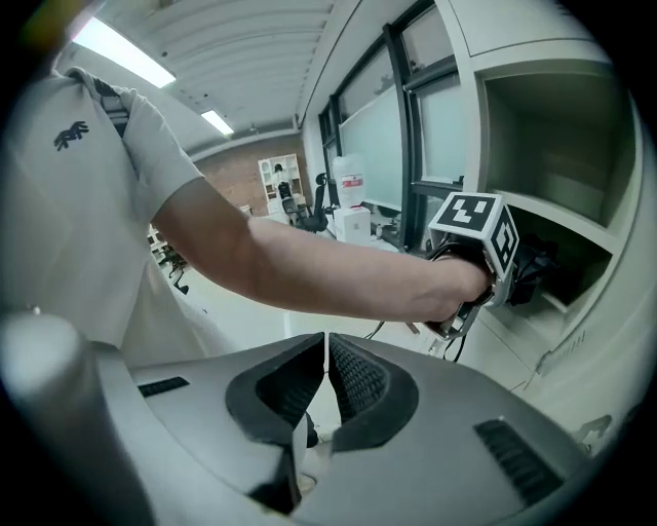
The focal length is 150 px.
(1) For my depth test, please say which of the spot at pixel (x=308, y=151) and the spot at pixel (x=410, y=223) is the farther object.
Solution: the spot at pixel (x=308, y=151)
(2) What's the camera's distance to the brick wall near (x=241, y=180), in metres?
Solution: 3.76 m
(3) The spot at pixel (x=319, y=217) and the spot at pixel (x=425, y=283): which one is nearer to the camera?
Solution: the spot at pixel (x=425, y=283)
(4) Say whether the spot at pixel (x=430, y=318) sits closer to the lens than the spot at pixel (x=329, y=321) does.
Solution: yes
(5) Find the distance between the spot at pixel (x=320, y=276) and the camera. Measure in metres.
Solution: 0.15 m
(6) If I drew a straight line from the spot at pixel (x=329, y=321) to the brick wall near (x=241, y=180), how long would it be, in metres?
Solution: 4.45 m
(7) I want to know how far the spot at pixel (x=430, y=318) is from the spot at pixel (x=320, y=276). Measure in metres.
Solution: 0.13 m
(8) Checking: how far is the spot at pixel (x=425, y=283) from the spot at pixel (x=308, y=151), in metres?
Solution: 4.38 m
